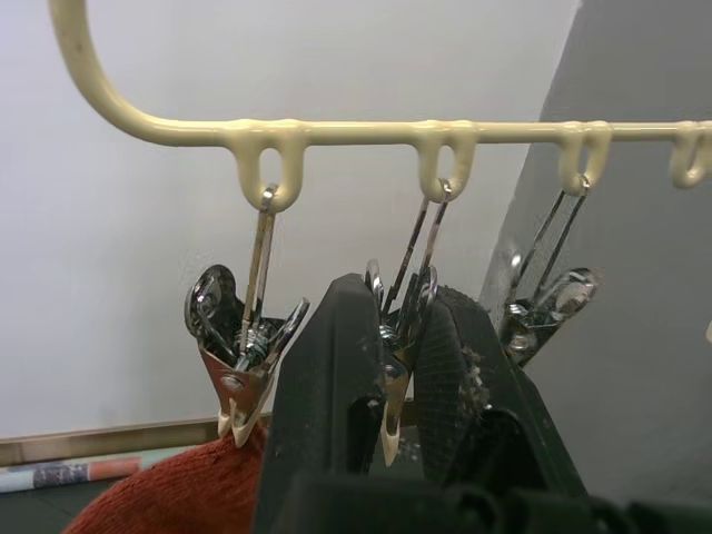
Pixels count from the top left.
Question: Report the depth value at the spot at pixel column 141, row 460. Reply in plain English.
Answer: It's 881 millimetres away.

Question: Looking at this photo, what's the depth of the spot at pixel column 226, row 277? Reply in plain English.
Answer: Depth: 120 millimetres.

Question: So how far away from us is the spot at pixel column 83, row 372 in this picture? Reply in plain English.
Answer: Around 804 millimetres.

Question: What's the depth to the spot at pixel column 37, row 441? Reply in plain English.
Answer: The spot at pixel column 37, row 441 sits about 830 millimetres away.

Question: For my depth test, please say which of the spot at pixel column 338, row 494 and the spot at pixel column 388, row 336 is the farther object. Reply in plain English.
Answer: That's the spot at pixel column 388, row 336.

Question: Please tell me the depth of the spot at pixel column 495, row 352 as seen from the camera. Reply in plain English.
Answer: The camera is 73 millimetres from the spot at pixel column 495, row 352.

